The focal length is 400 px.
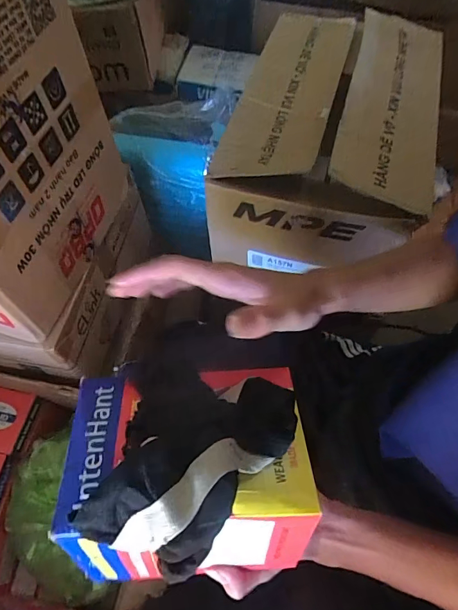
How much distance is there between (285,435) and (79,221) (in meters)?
0.47

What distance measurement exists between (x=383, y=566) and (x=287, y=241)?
41.9 centimetres

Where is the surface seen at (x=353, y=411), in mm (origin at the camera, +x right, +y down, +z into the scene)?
(164, 141, 523)

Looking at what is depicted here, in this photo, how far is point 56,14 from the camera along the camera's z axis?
459 millimetres

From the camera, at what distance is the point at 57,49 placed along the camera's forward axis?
18.58 inches

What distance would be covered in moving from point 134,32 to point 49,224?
3.354 ft

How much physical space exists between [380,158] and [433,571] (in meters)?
0.48

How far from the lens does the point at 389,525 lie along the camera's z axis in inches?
14.61

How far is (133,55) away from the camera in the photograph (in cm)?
129.0

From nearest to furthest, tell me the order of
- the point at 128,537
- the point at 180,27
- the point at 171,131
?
the point at 128,537 < the point at 171,131 < the point at 180,27

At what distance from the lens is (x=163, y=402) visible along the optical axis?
0.28 metres

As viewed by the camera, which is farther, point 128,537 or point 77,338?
point 77,338

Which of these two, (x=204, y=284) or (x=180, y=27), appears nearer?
(x=204, y=284)

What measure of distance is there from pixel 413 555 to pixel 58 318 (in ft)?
1.71

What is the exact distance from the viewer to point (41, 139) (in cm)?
47.8

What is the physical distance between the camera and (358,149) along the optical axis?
55.0 centimetres

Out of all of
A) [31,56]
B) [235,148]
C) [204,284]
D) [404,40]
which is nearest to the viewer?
[204,284]

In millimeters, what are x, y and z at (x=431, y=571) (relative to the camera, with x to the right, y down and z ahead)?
(182, 238, 353)

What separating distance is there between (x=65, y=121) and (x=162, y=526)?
49.7 cm

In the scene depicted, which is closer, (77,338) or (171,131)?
(77,338)

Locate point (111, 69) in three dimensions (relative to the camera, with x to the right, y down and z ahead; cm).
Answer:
(-38.0, -76.1, 129.6)

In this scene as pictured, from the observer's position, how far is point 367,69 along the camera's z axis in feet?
2.06

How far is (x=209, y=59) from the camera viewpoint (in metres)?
1.38
